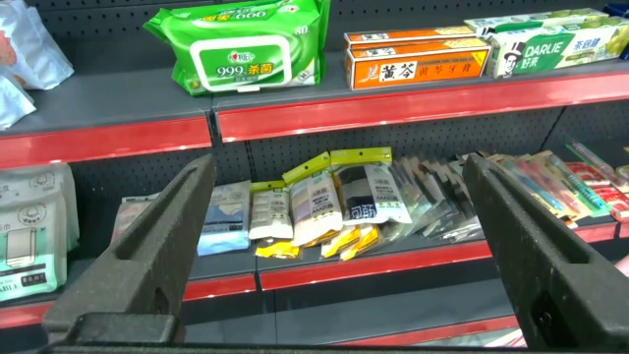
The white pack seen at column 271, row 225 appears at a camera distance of 73.8 centimetres.
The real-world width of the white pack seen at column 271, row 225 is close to 8.6 centimetres.
